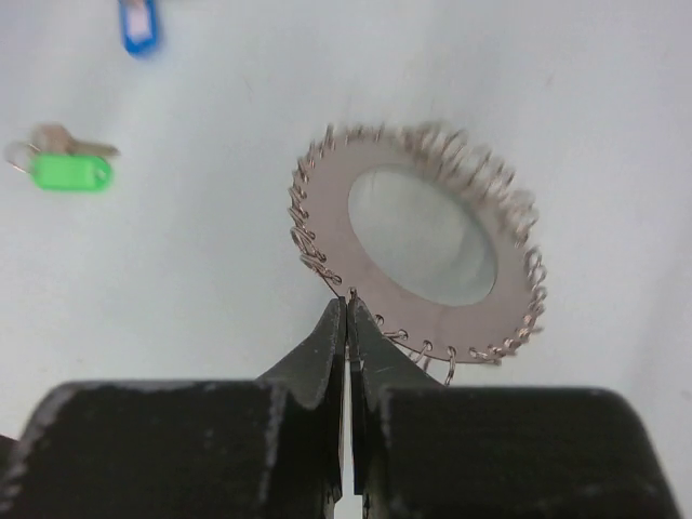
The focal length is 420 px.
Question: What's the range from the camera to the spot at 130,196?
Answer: 26.0 cm from the camera.

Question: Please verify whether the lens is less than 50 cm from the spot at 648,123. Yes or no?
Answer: Yes

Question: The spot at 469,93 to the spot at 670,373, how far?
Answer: About 21.6 cm.

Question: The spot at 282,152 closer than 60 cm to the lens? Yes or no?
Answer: Yes

